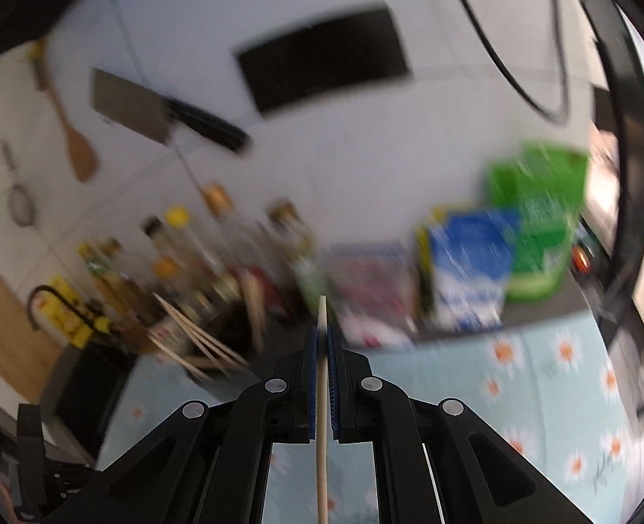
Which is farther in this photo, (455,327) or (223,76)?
(455,327)

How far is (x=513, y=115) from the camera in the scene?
21.0cm

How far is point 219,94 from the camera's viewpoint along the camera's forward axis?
25.4 centimetres

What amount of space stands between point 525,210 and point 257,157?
337mm

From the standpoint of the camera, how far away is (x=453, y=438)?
5.0 centimetres

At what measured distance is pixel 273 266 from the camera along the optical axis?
1.227 feet

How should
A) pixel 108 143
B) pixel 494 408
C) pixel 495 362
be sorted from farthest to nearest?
pixel 108 143 → pixel 495 362 → pixel 494 408

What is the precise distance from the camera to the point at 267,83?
9.34 inches

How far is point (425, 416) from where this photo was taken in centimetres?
6.7

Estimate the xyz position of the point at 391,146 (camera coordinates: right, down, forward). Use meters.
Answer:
(0.079, -0.131, 0.275)

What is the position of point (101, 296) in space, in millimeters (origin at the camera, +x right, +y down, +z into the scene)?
(-741, 112, 659)

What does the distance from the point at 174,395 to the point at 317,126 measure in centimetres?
48.5

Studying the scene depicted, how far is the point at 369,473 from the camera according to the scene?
0.741ft

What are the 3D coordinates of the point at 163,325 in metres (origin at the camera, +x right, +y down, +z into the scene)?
(-0.278, 0.111, 0.399)

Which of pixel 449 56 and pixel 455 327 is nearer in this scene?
pixel 449 56

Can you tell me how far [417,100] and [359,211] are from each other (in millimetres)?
161

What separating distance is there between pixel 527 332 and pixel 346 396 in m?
0.351

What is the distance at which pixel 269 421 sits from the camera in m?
0.065

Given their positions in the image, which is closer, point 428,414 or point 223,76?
point 428,414

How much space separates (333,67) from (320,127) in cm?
7.3

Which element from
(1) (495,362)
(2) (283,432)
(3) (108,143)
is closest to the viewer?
(2) (283,432)

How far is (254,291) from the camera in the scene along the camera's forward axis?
0.799 ft

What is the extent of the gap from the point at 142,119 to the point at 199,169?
12.0 centimetres
